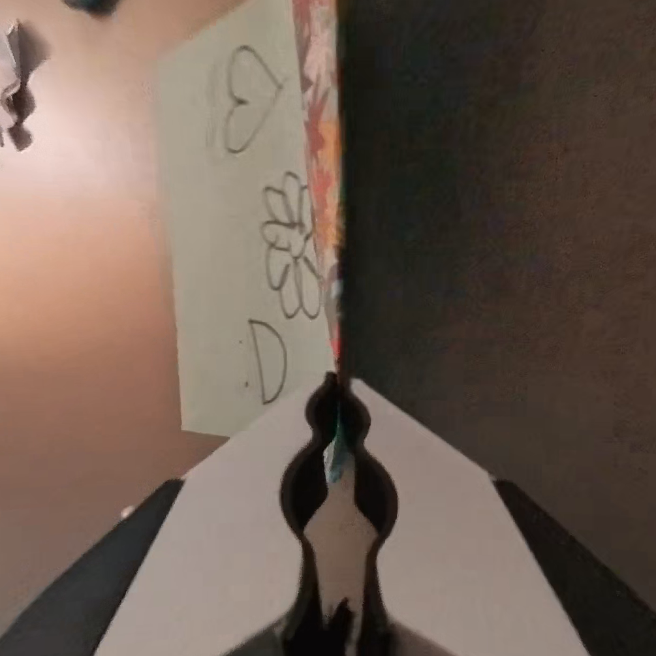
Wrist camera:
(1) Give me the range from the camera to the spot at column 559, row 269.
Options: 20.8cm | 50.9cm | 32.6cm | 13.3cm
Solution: 13.3cm
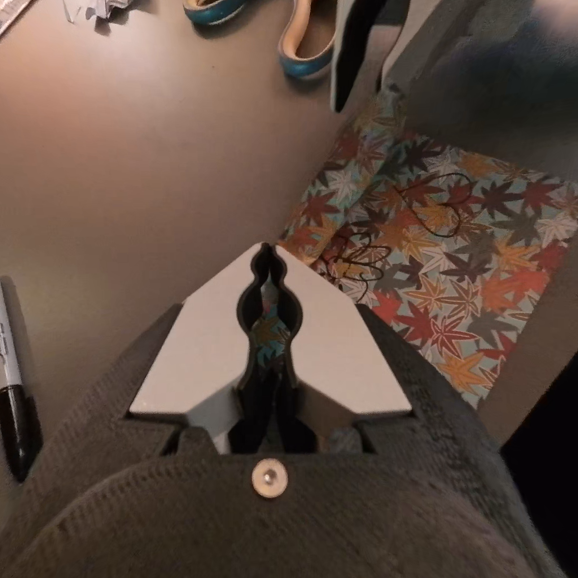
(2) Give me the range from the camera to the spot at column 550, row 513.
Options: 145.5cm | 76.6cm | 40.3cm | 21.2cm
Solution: 21.2cm
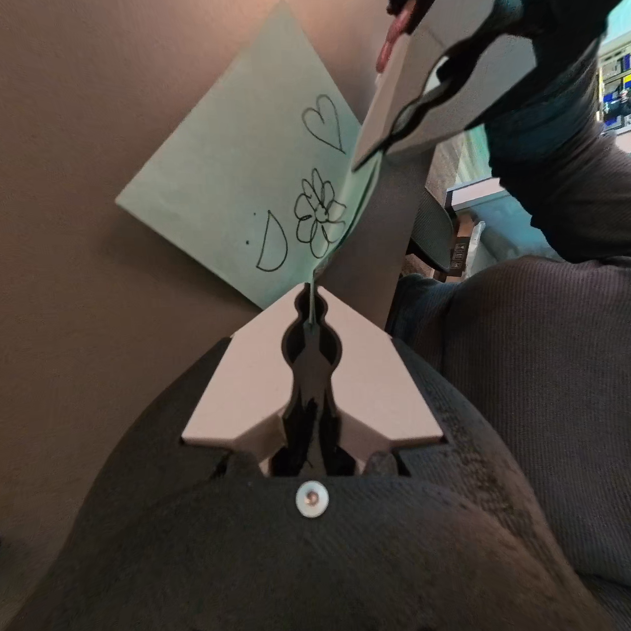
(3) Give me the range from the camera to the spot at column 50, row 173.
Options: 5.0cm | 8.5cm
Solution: 8.5cm
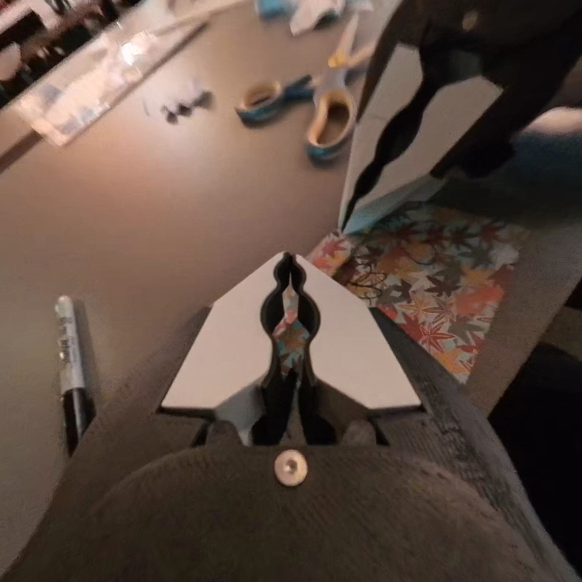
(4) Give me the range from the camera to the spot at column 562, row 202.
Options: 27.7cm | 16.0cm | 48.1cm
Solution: 16.0cm
